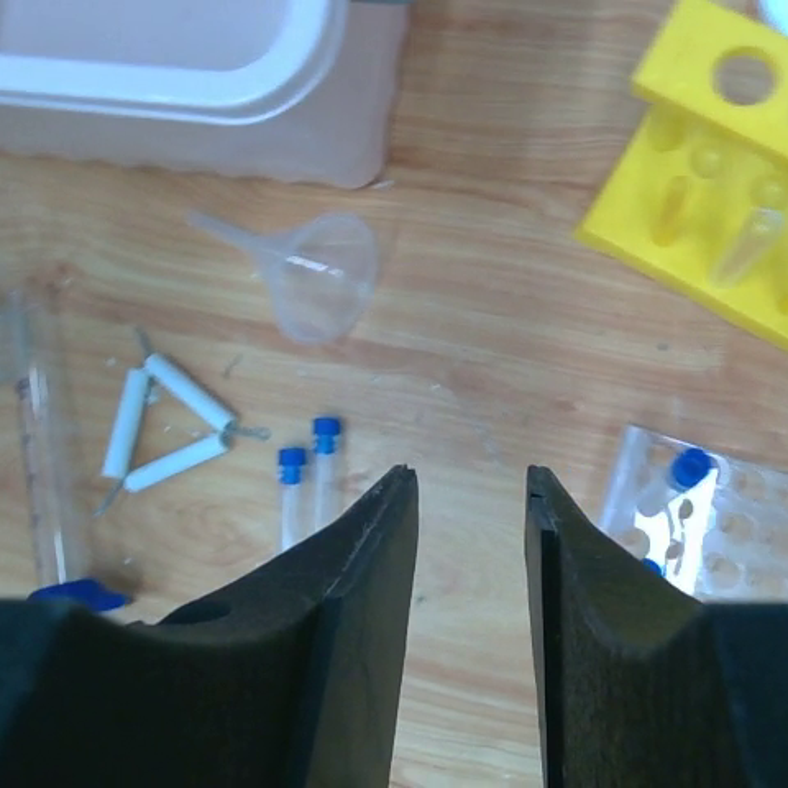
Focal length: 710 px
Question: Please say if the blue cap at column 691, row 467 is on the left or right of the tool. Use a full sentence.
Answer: In this image, the blue cap at column 691, row 467 sits on the gripper's right.

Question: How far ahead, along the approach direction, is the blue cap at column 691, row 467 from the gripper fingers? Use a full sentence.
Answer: Counting only the direction the gripper points, the blue cap at column 691, row 467 is ahead of the jaw tips by 10.0 cm.

